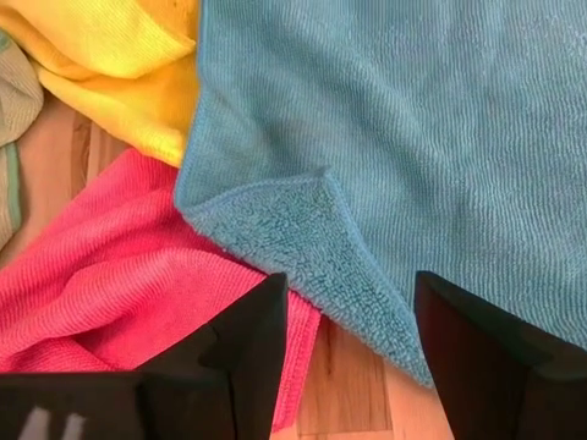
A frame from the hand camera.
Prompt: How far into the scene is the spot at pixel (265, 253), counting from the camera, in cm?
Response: Approximately 18.0 cm.

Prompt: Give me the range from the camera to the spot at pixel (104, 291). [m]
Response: Approximately 0.190 m.

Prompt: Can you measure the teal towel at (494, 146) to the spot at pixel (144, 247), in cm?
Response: Approximately 18.8 cm.

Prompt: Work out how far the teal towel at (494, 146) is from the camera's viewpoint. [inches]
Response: Approximately 7.3 in.

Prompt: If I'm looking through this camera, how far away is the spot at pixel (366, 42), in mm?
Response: Approximately 226 mm.

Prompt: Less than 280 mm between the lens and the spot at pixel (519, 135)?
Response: Yes.

